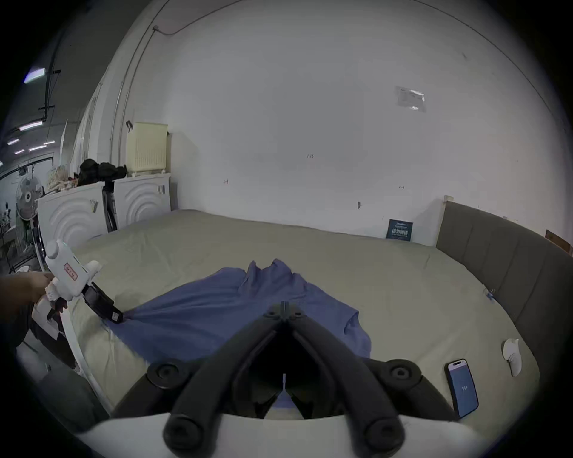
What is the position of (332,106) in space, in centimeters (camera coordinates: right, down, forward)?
(29.9, -79.7, 89.2)

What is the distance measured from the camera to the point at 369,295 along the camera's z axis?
44.1 centimetres

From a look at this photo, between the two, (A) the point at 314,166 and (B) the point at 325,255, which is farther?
(A) the point at 314,166

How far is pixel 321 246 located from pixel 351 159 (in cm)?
59.7

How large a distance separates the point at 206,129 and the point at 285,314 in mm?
1563

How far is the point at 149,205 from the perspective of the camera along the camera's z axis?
111.7cm

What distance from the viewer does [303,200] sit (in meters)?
1.117

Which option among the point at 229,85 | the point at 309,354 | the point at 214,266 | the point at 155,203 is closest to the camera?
the point at 309,354

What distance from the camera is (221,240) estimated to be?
0.773 meters

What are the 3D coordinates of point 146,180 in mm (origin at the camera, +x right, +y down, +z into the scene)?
(-1145, -398, 1046)

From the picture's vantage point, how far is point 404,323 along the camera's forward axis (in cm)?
31.5

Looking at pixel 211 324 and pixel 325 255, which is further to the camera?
pixel 325 255

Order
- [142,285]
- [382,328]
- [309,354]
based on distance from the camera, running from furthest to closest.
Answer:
[142,285] > [382,328] > [309,354]

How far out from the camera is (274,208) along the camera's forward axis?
1192 millimetres

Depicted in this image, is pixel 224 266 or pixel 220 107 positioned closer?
pixel 224 266

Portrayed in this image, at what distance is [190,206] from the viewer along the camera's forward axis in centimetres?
143.5

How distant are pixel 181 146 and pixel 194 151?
0.215m

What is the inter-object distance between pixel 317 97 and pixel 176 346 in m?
1.354

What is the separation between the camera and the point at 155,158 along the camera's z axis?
1.179 metres

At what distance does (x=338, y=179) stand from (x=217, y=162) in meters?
0.943

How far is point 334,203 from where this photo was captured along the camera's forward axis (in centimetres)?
106.5

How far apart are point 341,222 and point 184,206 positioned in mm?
1429

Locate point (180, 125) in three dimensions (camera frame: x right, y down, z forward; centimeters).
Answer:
(-104.3, -101.3, 124.6)
